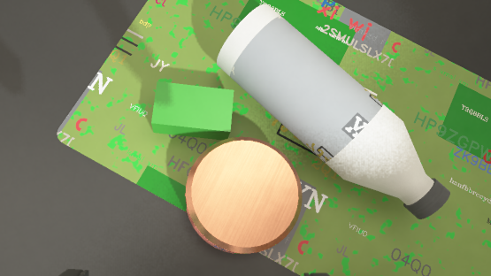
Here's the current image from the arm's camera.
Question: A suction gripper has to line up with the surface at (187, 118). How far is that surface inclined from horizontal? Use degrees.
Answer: 0

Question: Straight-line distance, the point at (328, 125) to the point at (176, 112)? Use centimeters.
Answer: 11.3

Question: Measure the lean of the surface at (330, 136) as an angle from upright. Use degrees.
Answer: 38

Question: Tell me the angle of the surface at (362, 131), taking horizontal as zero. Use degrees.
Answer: 19

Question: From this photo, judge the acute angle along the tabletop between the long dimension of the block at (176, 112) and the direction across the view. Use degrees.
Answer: 4

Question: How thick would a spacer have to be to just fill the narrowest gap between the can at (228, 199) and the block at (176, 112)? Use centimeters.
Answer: 0.7

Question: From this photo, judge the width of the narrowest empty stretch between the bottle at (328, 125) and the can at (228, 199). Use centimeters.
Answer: 2.0

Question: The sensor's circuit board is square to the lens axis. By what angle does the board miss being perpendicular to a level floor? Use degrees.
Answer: 71

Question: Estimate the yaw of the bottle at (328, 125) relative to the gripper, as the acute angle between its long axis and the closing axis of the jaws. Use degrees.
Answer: 43

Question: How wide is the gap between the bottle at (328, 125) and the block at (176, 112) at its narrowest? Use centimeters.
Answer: 0.7

